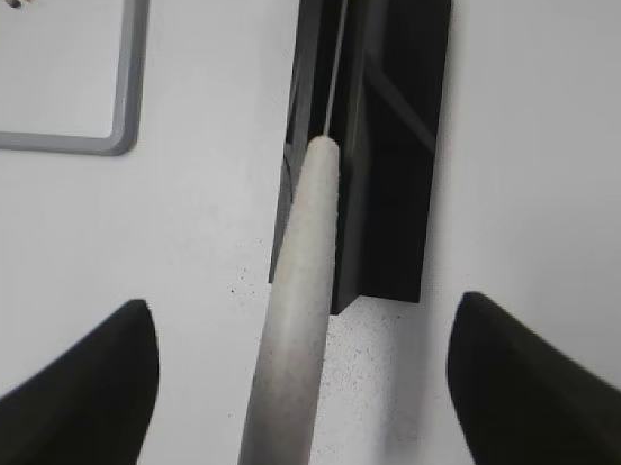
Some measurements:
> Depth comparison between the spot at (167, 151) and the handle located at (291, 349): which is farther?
The spot at (167, 151).
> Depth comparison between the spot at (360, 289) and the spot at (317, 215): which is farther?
The spot at (360, 289).
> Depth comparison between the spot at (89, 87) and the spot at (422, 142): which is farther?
The spot at (89, 87).
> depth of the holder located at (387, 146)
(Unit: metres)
0.271 meters.
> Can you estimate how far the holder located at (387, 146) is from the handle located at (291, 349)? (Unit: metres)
0.151 meters.
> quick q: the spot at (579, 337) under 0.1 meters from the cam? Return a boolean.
False
